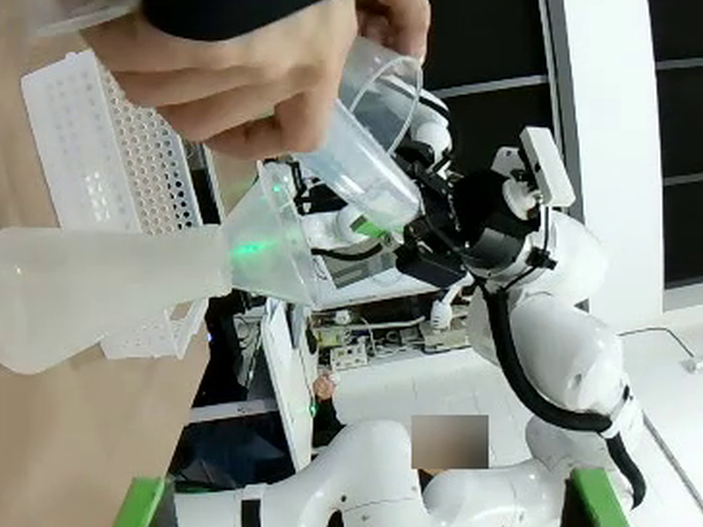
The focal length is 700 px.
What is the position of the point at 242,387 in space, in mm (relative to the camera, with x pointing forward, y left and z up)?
(2390, 382, -429)

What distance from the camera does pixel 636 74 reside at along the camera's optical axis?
13.900 ft

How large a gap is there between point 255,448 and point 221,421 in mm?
166

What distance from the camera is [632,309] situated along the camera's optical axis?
481.9cm

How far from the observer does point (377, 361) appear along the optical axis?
16.781 ft

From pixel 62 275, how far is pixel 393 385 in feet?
14.844

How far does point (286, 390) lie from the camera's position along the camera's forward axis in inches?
85.08

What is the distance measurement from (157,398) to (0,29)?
42.0cm

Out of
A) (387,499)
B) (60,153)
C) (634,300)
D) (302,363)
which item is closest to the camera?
(60,153)

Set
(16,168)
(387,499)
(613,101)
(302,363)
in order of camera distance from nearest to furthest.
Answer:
1. (16,168)
2. (387,499)
3. (302,363)
4. (613,101)

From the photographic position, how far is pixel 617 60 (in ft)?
13.832

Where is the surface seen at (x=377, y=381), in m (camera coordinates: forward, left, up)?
(4.902, -0.184, -0.835)

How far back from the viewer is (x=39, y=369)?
0.457 metres

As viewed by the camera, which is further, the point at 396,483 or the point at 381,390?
the point at 381,390

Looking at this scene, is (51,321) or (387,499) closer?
(51,321)

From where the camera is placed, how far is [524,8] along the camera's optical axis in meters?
4.353

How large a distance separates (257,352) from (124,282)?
1.922m

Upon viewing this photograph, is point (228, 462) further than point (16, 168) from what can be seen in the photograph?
Yes

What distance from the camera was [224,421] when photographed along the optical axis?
2532 millimetres

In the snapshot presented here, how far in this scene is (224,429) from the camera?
253.3 cm

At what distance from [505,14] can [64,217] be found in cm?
432.5

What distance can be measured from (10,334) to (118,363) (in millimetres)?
232

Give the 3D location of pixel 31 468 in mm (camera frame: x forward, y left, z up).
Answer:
(442, 226, -141)
